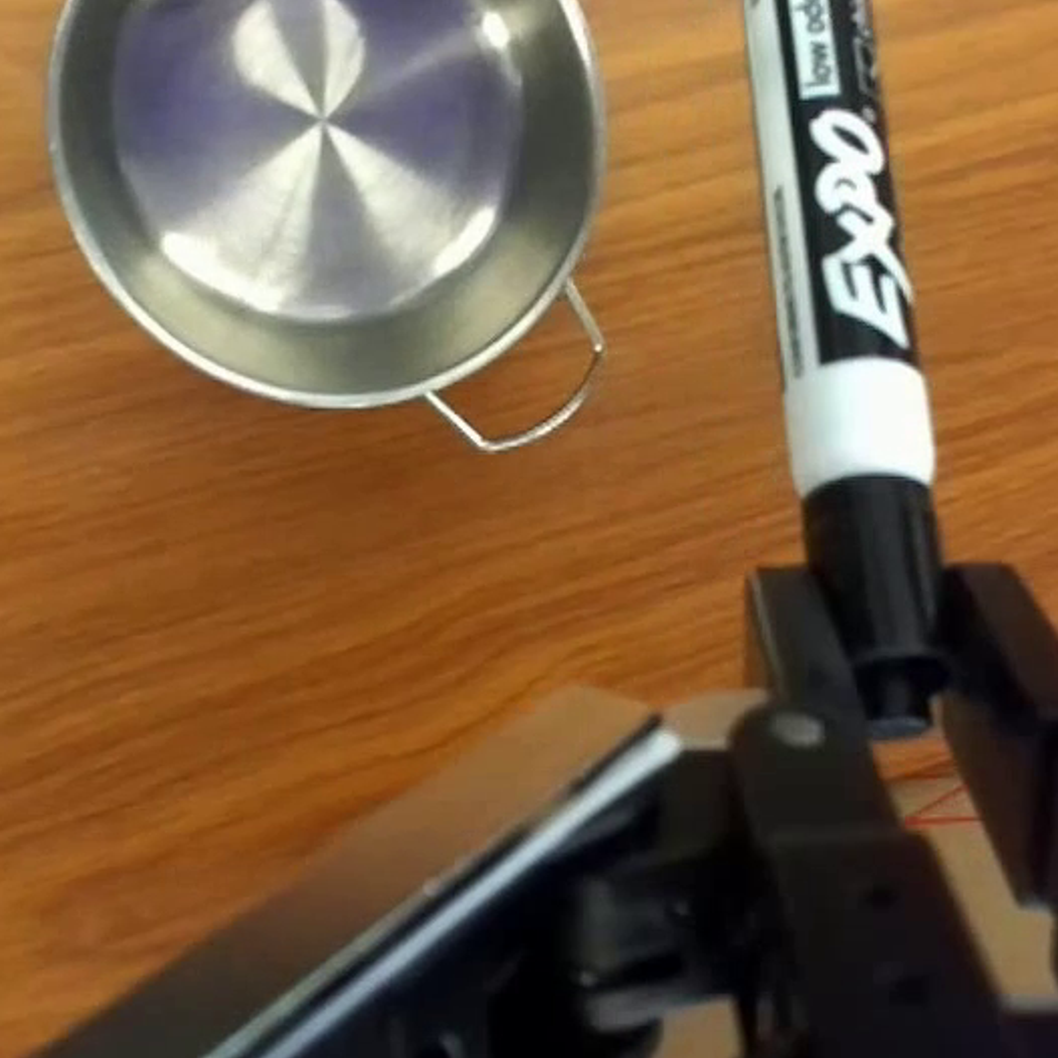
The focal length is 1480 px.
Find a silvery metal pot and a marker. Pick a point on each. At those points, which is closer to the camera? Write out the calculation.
Silvery metal pot: at (320, 59), depth ≈ 30.2 cm
Marker: at (857, 411), depth ≈ 17.6 cm
Comparison: 17.6 < 30.2
Closer to the camera: marker
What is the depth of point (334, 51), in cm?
30.2
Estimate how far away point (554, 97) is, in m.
0.29
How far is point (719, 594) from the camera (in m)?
0.38
